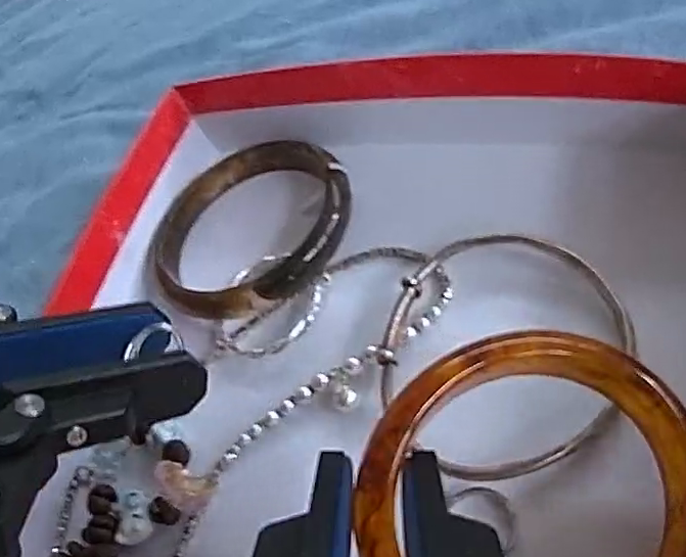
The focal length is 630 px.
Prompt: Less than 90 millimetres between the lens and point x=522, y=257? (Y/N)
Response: N

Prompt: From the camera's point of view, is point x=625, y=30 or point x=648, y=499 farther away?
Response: point x=625, y=30

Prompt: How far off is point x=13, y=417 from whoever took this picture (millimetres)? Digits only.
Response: 117

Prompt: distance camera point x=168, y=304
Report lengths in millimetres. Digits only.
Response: 219

